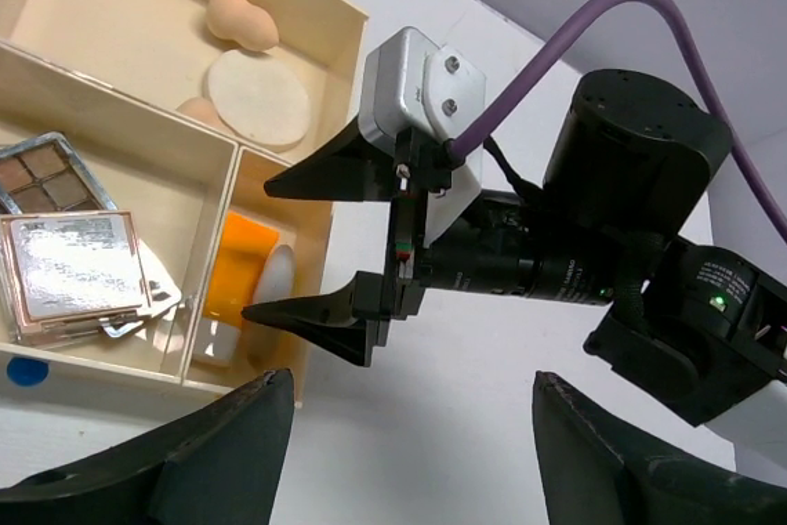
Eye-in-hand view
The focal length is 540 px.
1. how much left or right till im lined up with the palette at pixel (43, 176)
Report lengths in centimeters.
Left 23.8 centimeters
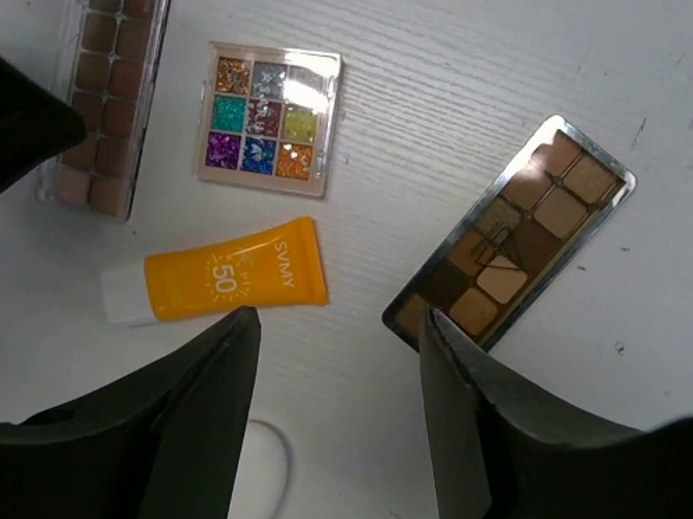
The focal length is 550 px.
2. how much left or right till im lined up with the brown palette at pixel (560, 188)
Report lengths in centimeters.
Right 10.0 centimeters
